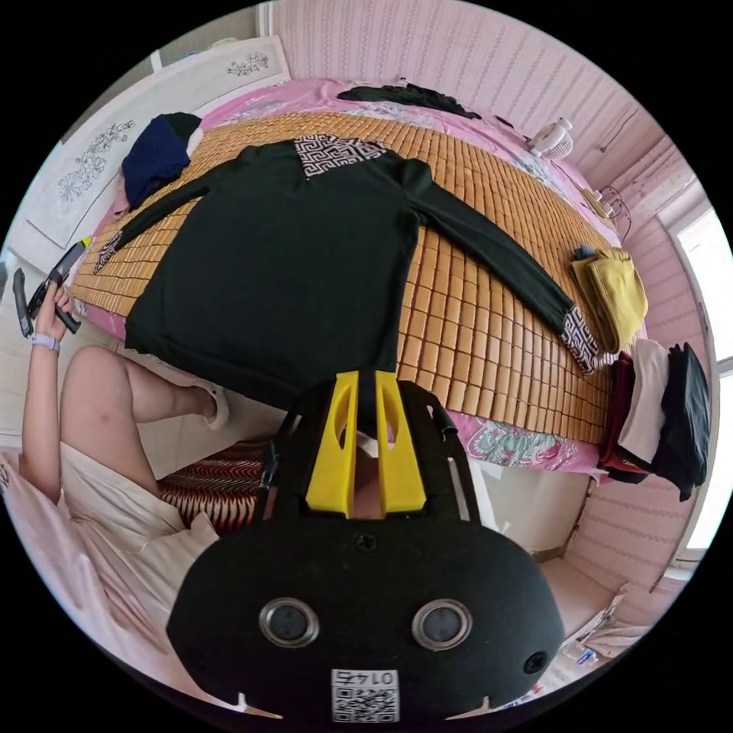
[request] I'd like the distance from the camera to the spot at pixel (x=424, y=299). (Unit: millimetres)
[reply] 286 mm.
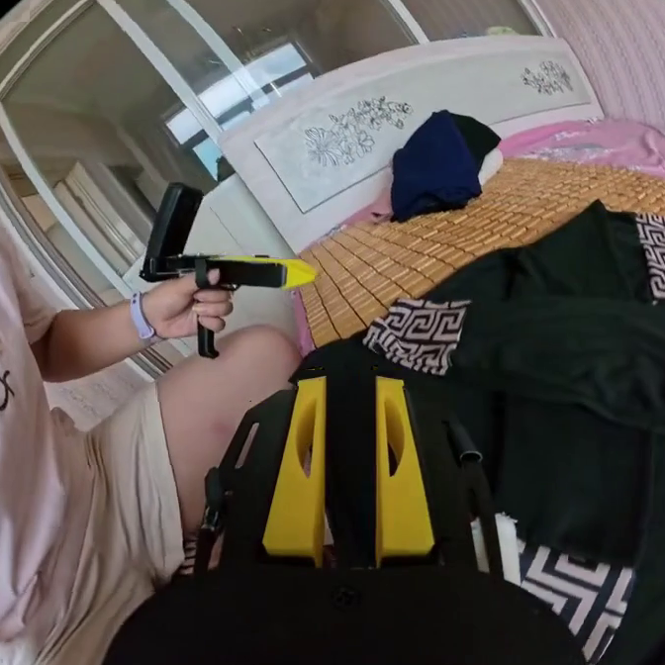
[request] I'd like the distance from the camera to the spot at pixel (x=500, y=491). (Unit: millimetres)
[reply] 153 mm.
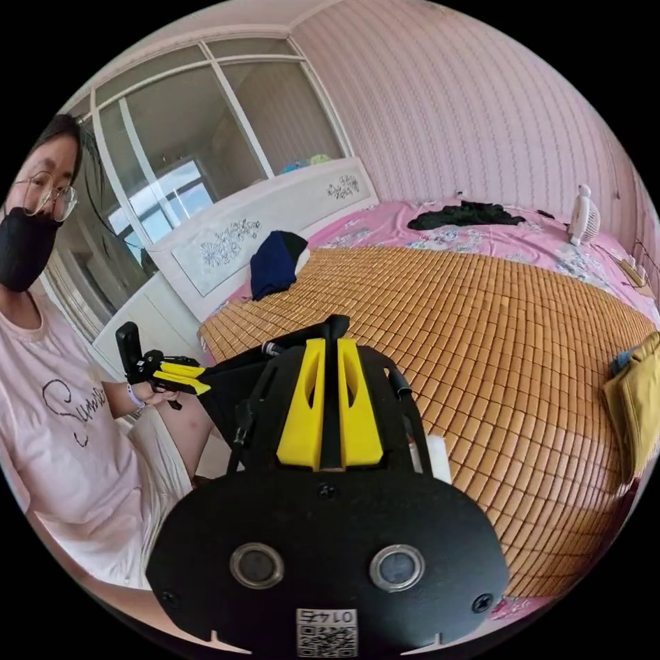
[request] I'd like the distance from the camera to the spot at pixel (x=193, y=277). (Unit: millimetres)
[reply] 974 mm.
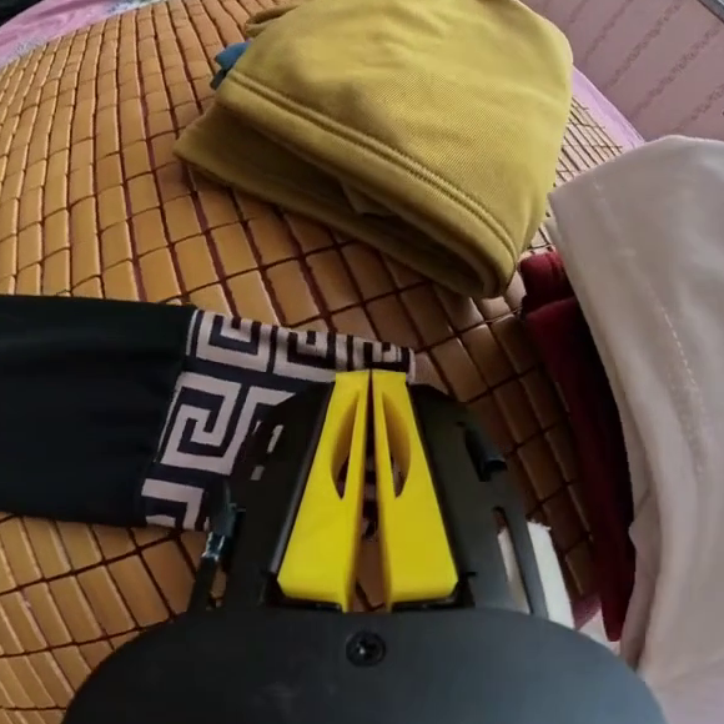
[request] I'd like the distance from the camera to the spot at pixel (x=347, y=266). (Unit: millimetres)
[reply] 222 mm.
